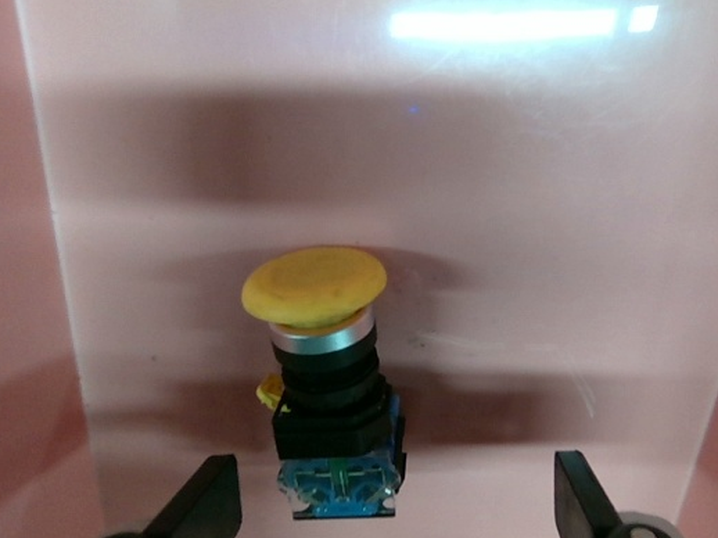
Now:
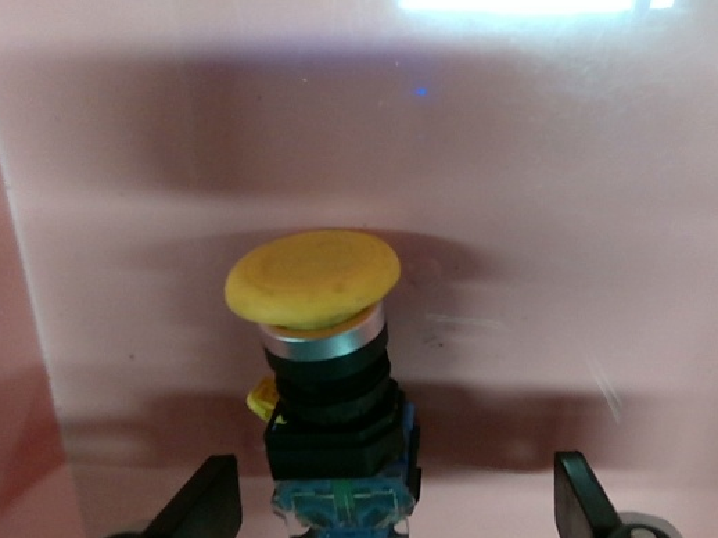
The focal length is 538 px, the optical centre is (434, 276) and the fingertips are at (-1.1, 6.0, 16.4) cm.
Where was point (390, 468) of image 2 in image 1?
[379, 449]
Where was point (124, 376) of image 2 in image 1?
[146, 371]
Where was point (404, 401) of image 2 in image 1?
[390, 392]
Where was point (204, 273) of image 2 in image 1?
[219, 284]
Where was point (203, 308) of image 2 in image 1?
[218, 313]
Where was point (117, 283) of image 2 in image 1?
[143, 292]
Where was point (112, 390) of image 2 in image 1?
[136, 383]
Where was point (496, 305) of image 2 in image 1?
[470, 309]
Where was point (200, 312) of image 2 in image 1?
[215, 317]
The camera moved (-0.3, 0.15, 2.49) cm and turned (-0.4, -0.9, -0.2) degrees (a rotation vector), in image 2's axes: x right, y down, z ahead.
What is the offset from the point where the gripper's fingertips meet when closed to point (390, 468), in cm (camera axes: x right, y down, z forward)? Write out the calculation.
Same point in image 1: (379, 449)
Lens distortion: small
Without the rotation = (379, 449) rotated by (0.4, 0.9, 0.2) degrees = (387, 444)
Parallax in y = 444 - 468 = -24 px
Pixels from centre = 444 - 276 = 168 px
Depth = (focal length * move down - pixels from centre * move ahead) / parallax = (538 * 0.15 - 168 * 2.49) / (-24) = (80.7 - 418.32) / (-24) = -337.62 / (-24) = 14.1 cm
Right of the camera = (x - centre x) * depth / focal length = (390 - 434) * 14.1 / 538 = -1.2 cm
Down from the camera = (y - centre y) * depth / focal length = (468 - 276) * 14.1 / 538 = 5.0 cm
From the fingertips = (right, down, depth) - fingertips = (-1.2, 5.0, 14.1) - (-1.1, 6.0, 16.4) = (-0.1, -1.0, -2.3) cm
Would closing now pinch that exact spot? maybe
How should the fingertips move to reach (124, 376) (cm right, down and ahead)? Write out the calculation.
Same point in image 1: (146, 371)
Lens distortion: small
Without the rotation = (146, 371) rotated by (0.4, 0.9, 0.2) degrees = (157, 365)
Parallax in x = 157 - 124 = 33 px
Pixels from centre = 157 - 434 = -277 px
Depth = (focal length * move right - pixels from centre * move ahead) / parallax = (538 * (-0.3) - (-277) * 2.49) / 33 = (-161.4 - (-689.73)) / 33 = 528.33 / 33 = 16.0 cm
Right of the camera = (x - centre x) * depth / focal length = (124 - 434) * 16.0 / 538 = -9.2 cm
Down from the camera = (y - centre y) * depth / focal length = (376 - 276) * 16.0 / 538 = 3.0 cm
From the fingertips = (right, down, depth) - fingertips = (-9.2, 3.0, 16.0) - (-1.1, 6.0, 16.4) = (-8.1, -3.0, -0.4) cm
Would closing now pinch that exact spot? no
